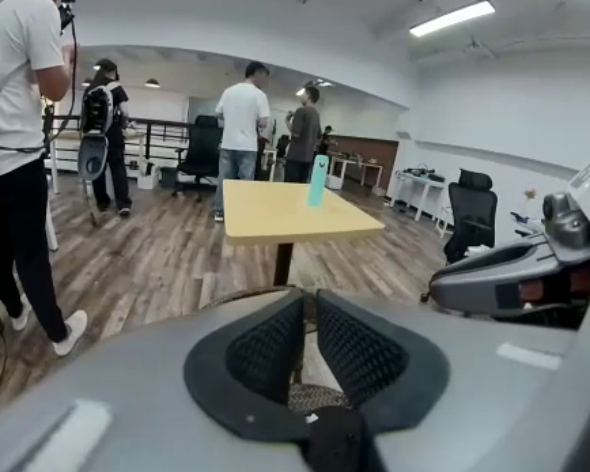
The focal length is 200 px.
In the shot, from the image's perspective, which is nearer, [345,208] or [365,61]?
[345,208]

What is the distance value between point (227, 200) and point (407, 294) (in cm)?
152.8

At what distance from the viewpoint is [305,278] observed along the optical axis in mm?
1628

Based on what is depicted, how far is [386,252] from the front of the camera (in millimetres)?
2176

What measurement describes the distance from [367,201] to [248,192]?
3678 mm

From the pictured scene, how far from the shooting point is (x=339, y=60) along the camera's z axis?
2656 millimetres

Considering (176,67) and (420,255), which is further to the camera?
(176,67)

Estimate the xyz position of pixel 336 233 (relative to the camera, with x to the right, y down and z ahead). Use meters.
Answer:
(0.144, -0.007, 0.714)

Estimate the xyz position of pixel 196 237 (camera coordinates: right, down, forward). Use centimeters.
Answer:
(-91.3, 3.5, 185.7)

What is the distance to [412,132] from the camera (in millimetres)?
3641

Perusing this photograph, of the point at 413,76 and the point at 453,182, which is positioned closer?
the point at 453,182

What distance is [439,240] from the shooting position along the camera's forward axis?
2.661m

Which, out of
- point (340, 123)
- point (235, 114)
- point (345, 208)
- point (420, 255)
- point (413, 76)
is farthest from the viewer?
point (340, 123)

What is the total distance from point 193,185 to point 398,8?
4425 millimetres

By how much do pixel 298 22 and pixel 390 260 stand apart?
377.0 centimetres

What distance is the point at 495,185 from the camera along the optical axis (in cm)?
232.2

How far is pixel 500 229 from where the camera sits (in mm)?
2349

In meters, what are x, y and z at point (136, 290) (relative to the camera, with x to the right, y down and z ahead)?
(-1.006, 0.384, 1.176)

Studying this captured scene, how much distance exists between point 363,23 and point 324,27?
33.84 inches

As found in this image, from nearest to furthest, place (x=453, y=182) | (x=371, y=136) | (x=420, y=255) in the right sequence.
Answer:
(x=453, y=182), (x=420, y=255), (x=371, y=136)

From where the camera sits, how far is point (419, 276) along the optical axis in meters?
1.777

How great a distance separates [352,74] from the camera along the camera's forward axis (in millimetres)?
2828

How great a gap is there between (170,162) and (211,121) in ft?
3.348
